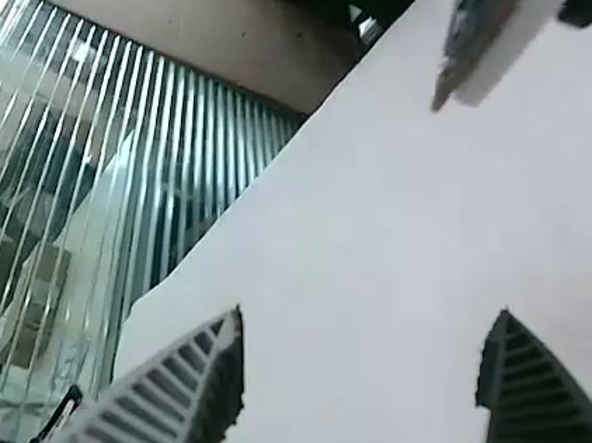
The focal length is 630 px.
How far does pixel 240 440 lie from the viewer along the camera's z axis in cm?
45.3

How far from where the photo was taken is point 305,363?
41.4 centimetres

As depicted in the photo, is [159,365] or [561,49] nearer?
[159,365]

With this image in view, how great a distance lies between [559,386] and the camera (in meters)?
0.098

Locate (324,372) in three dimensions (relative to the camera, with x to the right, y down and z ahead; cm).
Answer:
(1.8, 9.3, 39.4)

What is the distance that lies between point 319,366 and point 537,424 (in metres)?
0.314

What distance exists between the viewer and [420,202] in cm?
36.5

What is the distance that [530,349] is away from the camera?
108 millimetres

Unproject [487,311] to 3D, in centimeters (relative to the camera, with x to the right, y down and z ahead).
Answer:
(9.0, 4.2, 30.1)

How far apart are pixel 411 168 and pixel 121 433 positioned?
0.309 meters

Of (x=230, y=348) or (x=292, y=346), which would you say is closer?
(x=230, y=348)

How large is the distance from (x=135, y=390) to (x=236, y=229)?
0.473 metres

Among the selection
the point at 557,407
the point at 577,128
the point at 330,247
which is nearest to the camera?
the point at 557,407

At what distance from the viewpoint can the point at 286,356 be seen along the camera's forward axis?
436mm

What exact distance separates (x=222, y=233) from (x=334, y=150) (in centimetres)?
17.8

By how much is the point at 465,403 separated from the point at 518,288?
5.8cm

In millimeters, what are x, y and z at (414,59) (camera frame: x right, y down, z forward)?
(77, -105, 414)

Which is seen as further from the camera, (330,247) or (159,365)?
(330,247)

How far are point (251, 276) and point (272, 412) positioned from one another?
0.408 feet

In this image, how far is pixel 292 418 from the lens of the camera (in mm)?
407

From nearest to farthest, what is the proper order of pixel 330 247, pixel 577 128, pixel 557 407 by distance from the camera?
1. pixel 557 407
2. pixel 577 128
3. pixel 330 247

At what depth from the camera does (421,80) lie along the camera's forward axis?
15.77 inches

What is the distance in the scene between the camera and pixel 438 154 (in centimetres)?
36.4
